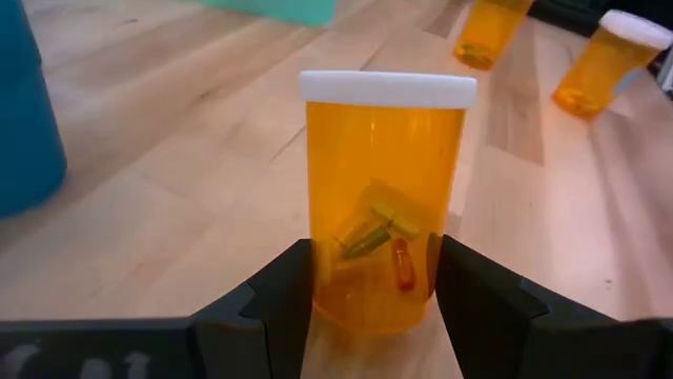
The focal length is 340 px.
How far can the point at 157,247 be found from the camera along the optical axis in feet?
0.377

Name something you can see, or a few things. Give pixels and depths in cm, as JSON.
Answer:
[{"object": "amber medicine bottle", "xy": [381, 200], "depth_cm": 8.1}]

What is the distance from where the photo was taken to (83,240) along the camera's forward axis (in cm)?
11.1

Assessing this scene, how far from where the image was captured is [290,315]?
0.245 ft

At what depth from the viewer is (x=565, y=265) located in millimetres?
152

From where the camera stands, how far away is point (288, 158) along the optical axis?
6.35 inches

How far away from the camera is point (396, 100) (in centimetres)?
7.1

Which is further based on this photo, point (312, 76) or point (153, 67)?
point (153, 67)

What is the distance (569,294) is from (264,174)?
13.9 centimetres

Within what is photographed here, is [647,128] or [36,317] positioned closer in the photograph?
[36,317]

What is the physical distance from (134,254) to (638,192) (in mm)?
277

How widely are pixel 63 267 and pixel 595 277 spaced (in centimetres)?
20.6

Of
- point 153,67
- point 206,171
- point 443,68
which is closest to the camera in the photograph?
point 206,171

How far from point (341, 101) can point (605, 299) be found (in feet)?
0.486

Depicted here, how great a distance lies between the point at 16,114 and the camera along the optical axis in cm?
9.7

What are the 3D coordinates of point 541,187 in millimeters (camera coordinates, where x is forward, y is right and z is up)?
(191, 114, 3)

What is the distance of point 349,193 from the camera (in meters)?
0.081

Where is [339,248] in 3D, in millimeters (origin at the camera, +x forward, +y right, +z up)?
(87, 0, -14)
